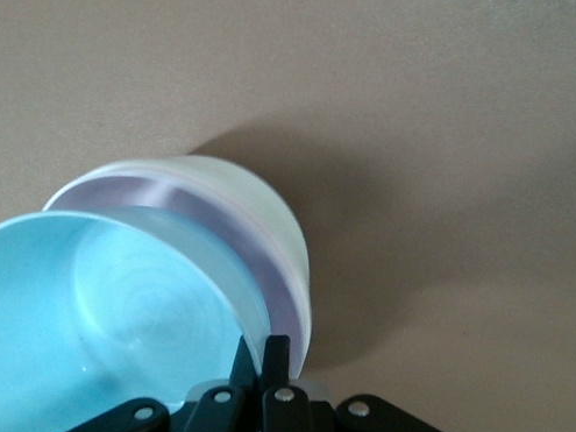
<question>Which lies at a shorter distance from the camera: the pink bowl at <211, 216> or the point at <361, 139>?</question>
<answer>pink bowl at <211, 216></answer>
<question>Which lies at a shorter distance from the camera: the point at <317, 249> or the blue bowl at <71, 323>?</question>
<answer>blue bowl at <71, 323></answer>
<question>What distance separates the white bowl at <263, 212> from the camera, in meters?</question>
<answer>0.187</answer>
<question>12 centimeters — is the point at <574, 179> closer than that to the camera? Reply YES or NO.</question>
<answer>NO</answer>
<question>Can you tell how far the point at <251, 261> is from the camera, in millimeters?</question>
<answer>169</answer>
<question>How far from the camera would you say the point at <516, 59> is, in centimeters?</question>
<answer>18.3</answer>
